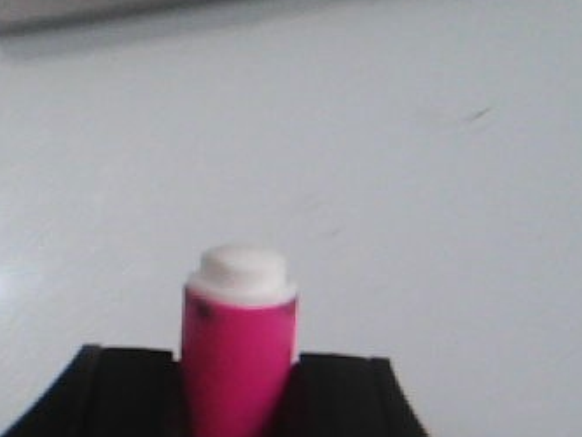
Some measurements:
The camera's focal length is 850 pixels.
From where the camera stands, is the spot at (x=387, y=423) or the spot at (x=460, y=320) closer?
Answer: The spot at (x=387, y=423).
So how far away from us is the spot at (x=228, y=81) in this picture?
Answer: Approximately 398 mm.
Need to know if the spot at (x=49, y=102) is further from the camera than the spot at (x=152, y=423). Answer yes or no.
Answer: Yes.
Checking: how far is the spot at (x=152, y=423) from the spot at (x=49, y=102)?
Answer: Approximately 308 mm.
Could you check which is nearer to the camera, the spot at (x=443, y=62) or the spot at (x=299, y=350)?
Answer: The spot at (x=299, y=350).
